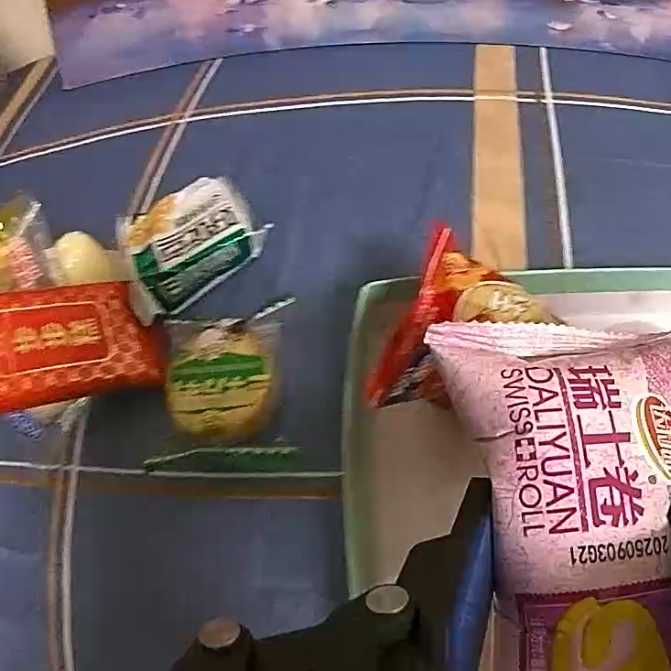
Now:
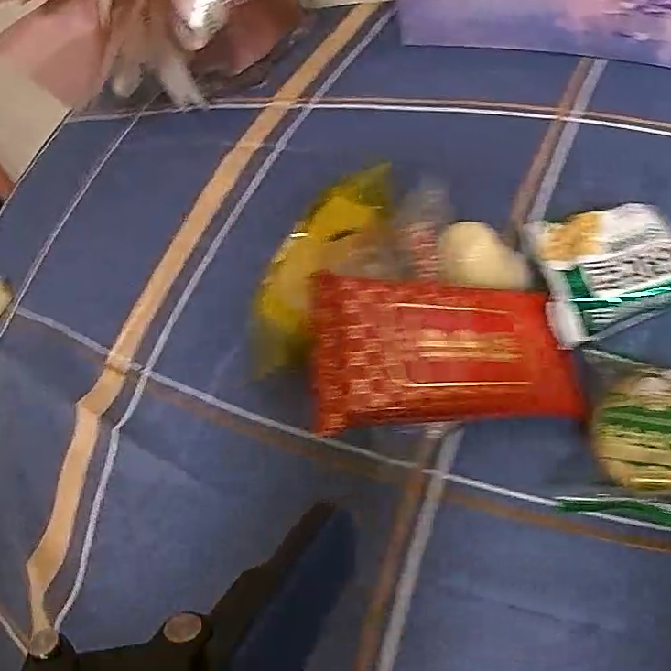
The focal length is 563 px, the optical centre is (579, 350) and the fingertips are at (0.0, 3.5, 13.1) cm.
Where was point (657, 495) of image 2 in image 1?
[223, 440]
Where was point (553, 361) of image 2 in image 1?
[131, 336]
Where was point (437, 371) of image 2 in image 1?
[26, 361]
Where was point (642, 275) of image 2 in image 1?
[201, 238]
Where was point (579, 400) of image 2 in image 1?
[157, 367]
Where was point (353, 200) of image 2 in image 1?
out of view
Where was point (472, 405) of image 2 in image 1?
[61, 388]
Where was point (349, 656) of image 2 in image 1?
[44, 655]
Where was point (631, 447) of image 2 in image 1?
[191, 398]
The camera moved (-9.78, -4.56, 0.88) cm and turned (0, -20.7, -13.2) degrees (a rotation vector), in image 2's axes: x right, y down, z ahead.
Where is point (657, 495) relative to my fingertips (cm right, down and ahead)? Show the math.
In image 1: (223, 440)
Lens distortion: too large to triangulate
Estimated depth ≈ 21.4 cm
Right of the camera ≈ 3.1 cm
Down from the camera ≈ 5.7 cm
From the fingertips = (right, down, depth) - fingertips = (3.1, 5.7, 21.4) - (0.0, 3.5, 13.1) = (3.1, 2.2, 8.3) cm
Would closing now pinch that exact spot? no
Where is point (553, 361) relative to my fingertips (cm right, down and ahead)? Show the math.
In image 1: (131, 336)
Lens distortion: too large to triangulate
Estimated depth ≈ 23.3 cm
Right of the camera = (x - centre x) × depth / focal length = (553 - 579) × 23.3 / 563 = -1.1 cm
Down from the camera = (y - centre y) × depth / focal length = (361 - 350) × 23.3 / 563 = 0.5 cm
From the fingertips = (right, down, depth) - fingertips = (-1.1, 0.5, 23.3) - (0.0, 3.5, 13.1) = (-1.1, -3.0, 10.2) cm
Would closing now pinch that exact spot? no
